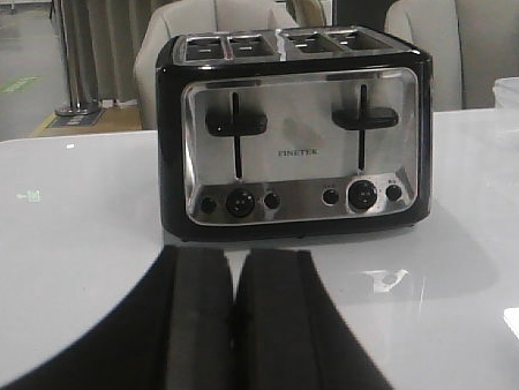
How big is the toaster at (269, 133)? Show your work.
Real size: about 24.8 cm
Opposite edges: (158, 138), (430, 128)
Size in pixels = sqrt((430 - 158)^2 + (138 - 128)^2) = 272 px
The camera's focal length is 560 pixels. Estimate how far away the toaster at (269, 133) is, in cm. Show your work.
Distance from the camera = focal length * real size / size in pixels = 560 * 24.8 / 272 = 51.1 cm
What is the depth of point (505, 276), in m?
0.481
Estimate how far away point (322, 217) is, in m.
0.531
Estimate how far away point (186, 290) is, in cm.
10.0
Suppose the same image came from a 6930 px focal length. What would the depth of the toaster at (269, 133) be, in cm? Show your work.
Distance from the camera = focal length * real size / size in pixels = 6930 * 24.8 / 272 = 631.9 cm
